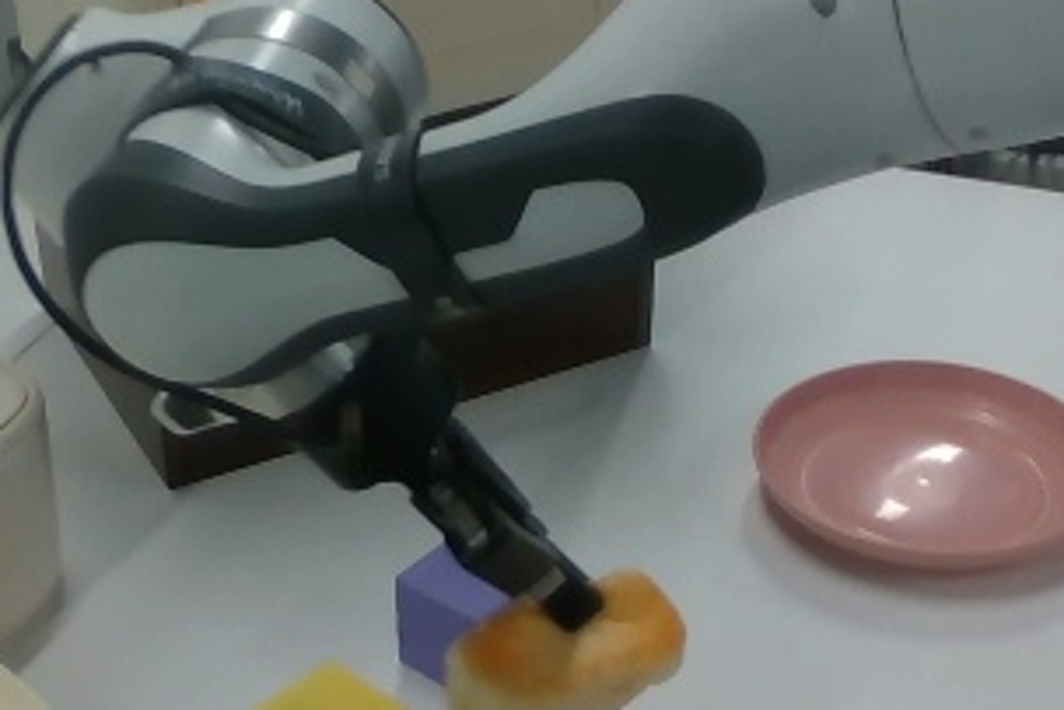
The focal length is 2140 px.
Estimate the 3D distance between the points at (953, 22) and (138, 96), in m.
0.328
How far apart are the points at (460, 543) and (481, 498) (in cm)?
3.4
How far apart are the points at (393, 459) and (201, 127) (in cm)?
21.2
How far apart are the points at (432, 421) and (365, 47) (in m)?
0.182
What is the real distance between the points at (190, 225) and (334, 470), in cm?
22.0
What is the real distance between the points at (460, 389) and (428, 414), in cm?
2.3
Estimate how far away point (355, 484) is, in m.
0.923
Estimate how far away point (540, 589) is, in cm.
95.9
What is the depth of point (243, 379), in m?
0.777
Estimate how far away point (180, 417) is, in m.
0.961
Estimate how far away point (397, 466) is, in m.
0.910
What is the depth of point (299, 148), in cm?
76.2
